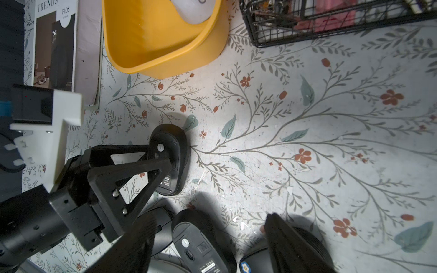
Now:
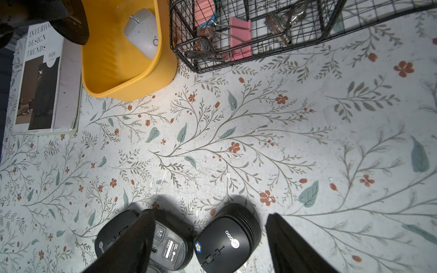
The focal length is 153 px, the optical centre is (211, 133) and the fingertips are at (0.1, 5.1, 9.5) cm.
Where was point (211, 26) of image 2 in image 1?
out of view
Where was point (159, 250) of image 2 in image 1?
[195, 258]
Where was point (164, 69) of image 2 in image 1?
[216, 39]
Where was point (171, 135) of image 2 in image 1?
[214, 128]
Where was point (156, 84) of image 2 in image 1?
[201, 59]
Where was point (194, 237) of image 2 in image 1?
[236, 250]
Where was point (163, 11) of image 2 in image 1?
out of view
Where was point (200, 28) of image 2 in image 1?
out of view
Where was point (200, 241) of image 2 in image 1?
[249, 262]
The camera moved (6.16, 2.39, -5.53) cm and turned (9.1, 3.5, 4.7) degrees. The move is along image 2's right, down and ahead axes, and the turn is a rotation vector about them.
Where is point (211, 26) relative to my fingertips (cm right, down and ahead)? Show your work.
Same point in image 1: out of view, so can't triangulate
Depth by eye ≈ 23.6 cm
Right of the camera ≈ 0.0 cm
Down from the camera ≈ -15.5 cm
Offset = (right, down, depth) - fingertips = (0.0, -15.5, 23.6) - (0.1, 5.1, 9.5) = (-0.1, -20.6, 14.1) cm
If I closed now, would that point be between the fingertips? no
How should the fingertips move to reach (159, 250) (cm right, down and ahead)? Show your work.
Same point in image 1: (195, 258)
Lens distortion: small
Corrected for the turn = (195, 258) rotated by (-9.1, -3.5, -4.7) degrees = (195, 308)
Disparity in y = 308 - 250 = 58 px
Pixels from centre = 308 - 133 = 175 px
Depth = (focal length · move down - pixels from centre · move ahead) / disparity = (153 · 2.39 - 175 · (-5.53)) / 58 = (365.67 - (-967.75)) / 58 = 1333.42 / 58 = 23.0 cm
Right of the camera ≈ -7.8 cm
Down from the camera ≈ 16.4 cm
Offset = (right, down, depth) - fingertips = (-7.8, 16.4, 23.0) - (0.1, 5.1, 9.5) = (-7.9, 11.3, 13.5) cm
If I closed now, would that point be between the fingertips? no
